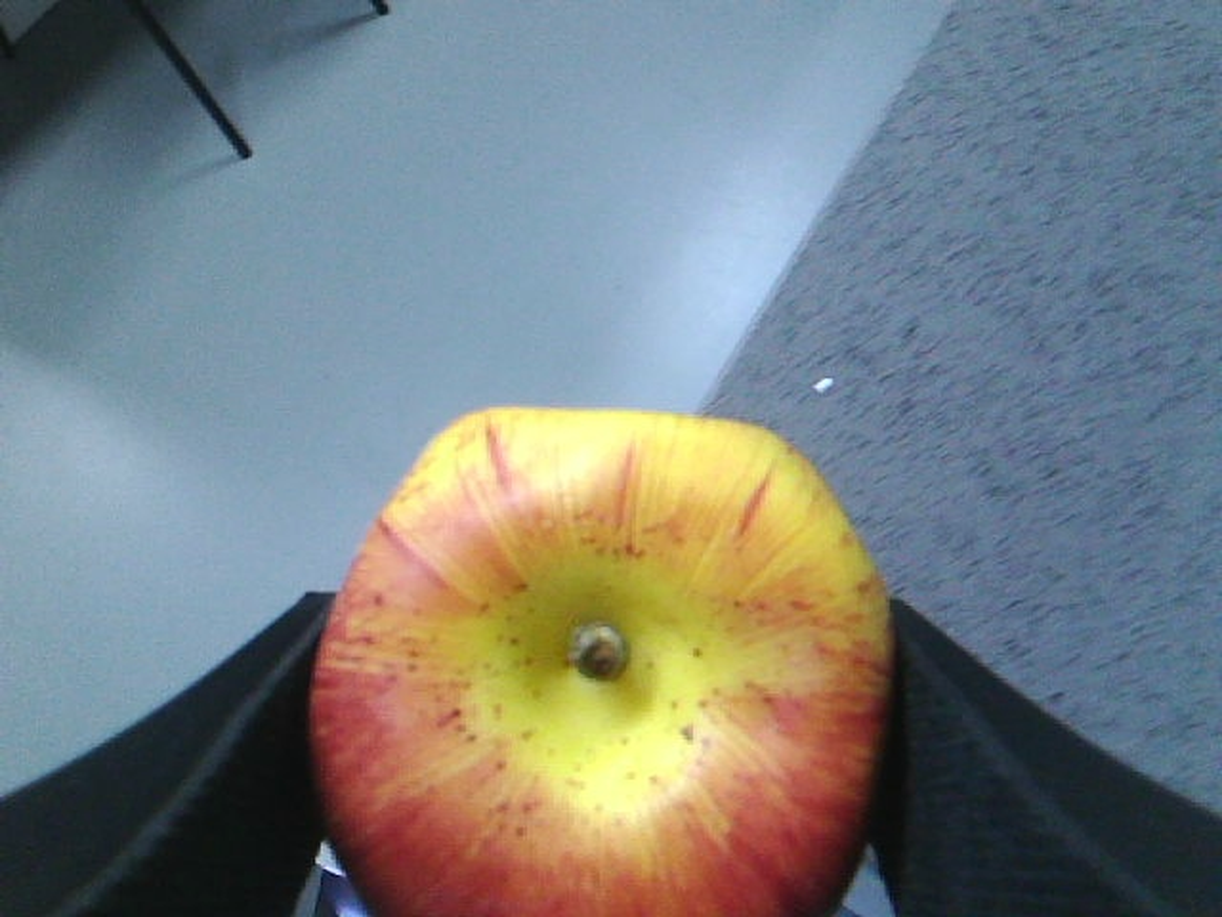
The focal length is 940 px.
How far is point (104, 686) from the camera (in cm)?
117.9
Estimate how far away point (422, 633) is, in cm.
10.0
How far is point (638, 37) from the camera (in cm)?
154.1
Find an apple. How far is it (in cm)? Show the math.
Position in the image: (600, 686)
Edge pixels: (317, 662), (890, 662)
Size in pixels = 890 - 317 = 573 px
True size ≈ 6.0 cm
Depth = focal length · true size / size in pixels = 940 · 6.0 / 573 = 9.8 cm
